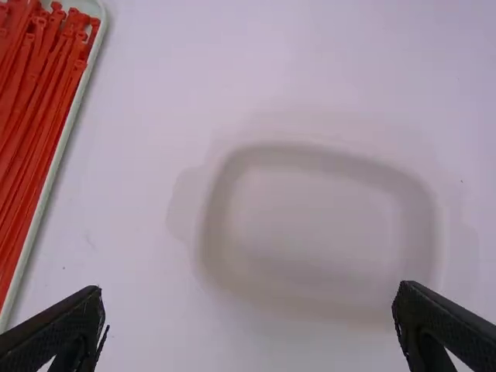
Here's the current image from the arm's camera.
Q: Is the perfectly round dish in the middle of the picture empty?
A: It's empty, but rectangular with rounded corners.
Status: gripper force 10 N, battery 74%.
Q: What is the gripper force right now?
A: The gripper force is 10 N.
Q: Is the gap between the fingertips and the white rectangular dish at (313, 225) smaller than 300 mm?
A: Yes
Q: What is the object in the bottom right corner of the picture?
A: It is one of the gripper's black fingers.
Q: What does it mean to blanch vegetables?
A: Boil them briefly, then cool them in ice water.
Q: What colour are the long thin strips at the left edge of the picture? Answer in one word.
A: Red
